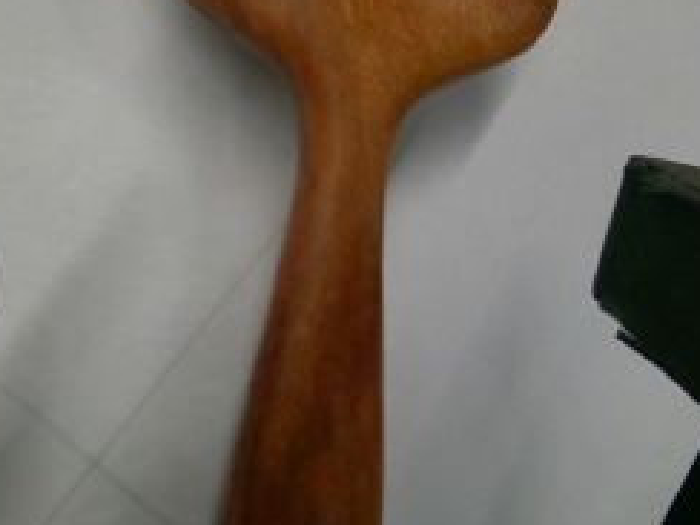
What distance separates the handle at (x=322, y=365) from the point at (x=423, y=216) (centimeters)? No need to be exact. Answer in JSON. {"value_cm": 5}
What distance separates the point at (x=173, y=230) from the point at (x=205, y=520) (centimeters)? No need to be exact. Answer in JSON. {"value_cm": 6}
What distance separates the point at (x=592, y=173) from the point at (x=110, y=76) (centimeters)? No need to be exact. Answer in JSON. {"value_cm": 12}
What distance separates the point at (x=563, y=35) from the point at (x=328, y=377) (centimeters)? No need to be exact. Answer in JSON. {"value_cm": 11}
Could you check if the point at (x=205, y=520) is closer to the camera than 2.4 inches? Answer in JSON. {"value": false}
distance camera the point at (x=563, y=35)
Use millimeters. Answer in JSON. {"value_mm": 171}
